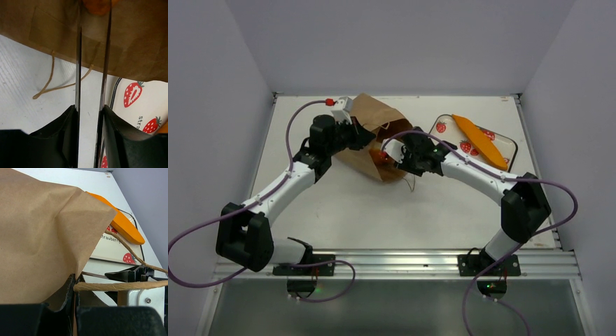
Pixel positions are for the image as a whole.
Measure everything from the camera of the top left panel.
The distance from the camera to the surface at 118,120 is 10 cm.
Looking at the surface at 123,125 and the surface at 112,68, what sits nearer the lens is the surface at 123,125.
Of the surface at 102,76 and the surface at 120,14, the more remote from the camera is the surface at 102,76.
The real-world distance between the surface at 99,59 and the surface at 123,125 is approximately 16 cm.
